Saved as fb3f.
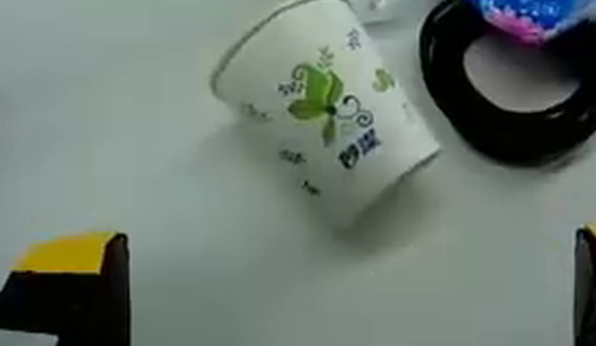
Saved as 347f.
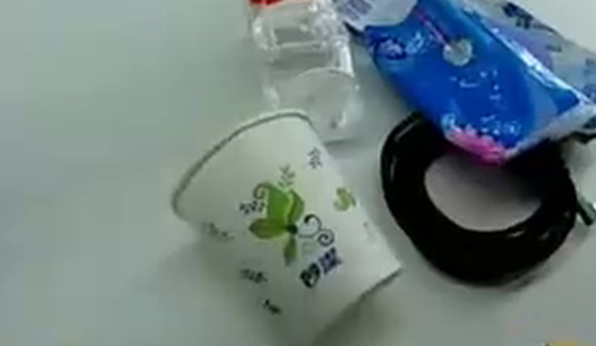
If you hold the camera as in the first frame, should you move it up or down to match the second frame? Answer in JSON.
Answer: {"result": "up"}
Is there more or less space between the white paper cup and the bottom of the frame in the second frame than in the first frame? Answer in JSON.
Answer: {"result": "less"}
